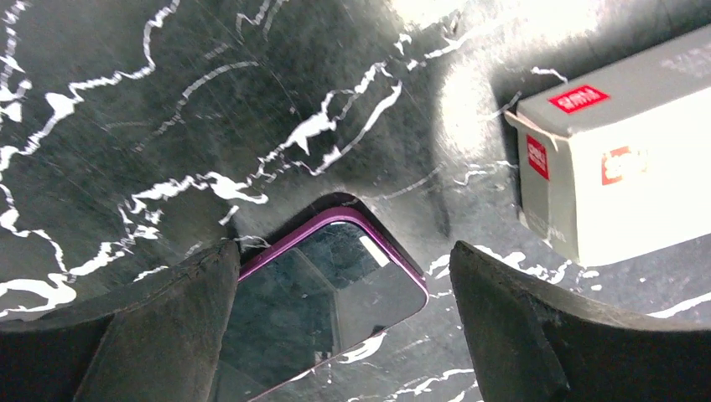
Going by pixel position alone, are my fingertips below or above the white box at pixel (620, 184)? In the photo, the fingertips are below the white box at pixel (620, 184).
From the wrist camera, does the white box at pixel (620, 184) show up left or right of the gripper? Right.
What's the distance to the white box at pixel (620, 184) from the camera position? 10.3 cm from the camera.
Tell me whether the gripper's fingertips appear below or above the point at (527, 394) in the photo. The gripper's fingertips appear above the point at (527, 394) in the photo.
